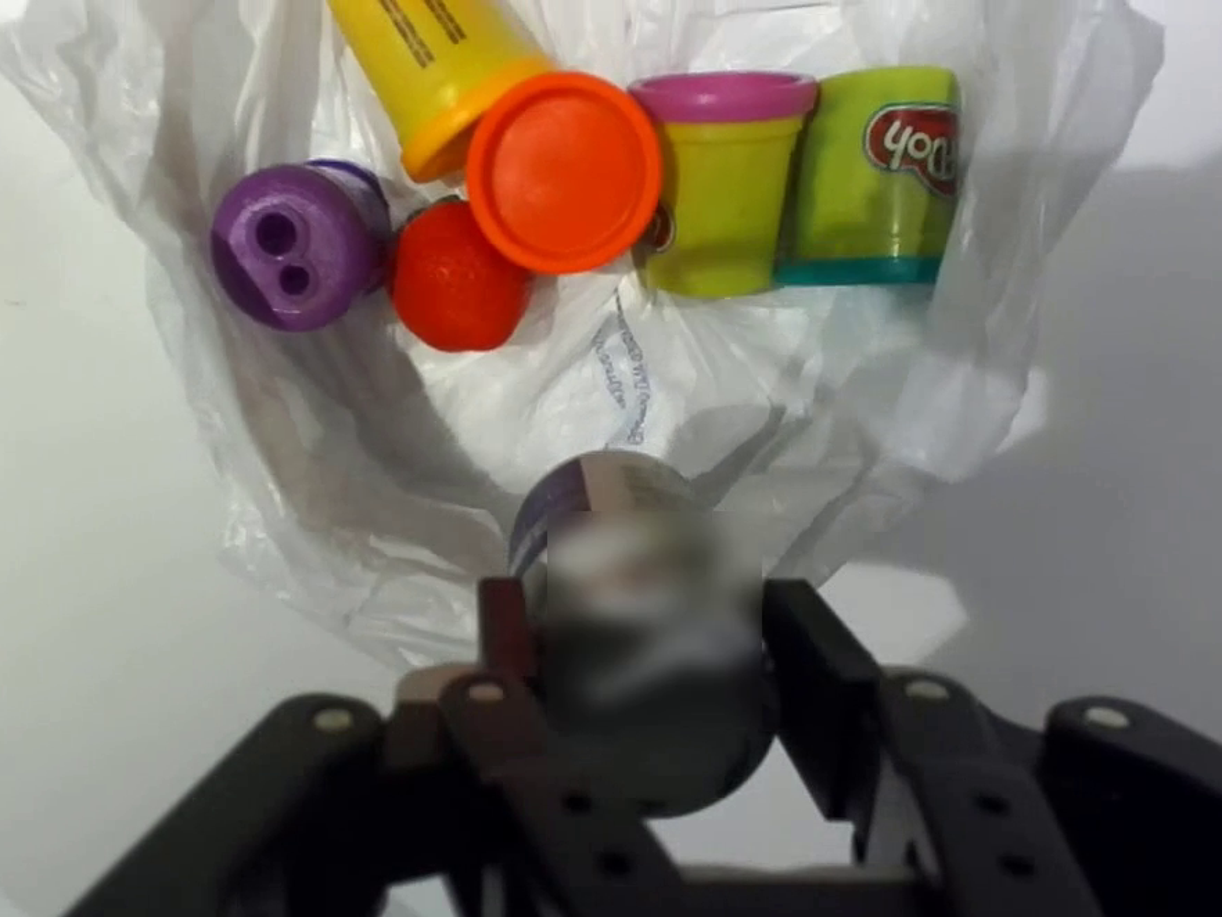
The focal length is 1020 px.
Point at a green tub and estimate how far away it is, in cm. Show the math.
Pixel: (873, 173)
Edges: (868, 69), (868, 283)
Size in the image = 283 - 69 = 214 px
True size ≈ 5.5 cm
Distance = focal length · true size / size in the image = 1020 · 5.5 / 214 = 26.2 cm
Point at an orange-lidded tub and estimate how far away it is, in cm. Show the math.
Pixel: (563, 173)
Edges: (564, 72), (564, 274)
Size in the image = 274 - 72 = 202 px
True size ≈ 5.0 cm
Distance = focal length · true size / size in the image = 1020 · 5.0 / 202 = 25.2 cm
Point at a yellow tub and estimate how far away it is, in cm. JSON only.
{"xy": [430, 63], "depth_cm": 26.9}
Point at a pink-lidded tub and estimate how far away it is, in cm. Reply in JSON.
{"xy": [719, 193], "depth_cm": 27.2}
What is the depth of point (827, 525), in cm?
28.6
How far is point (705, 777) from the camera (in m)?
0.165
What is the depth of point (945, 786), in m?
0.099
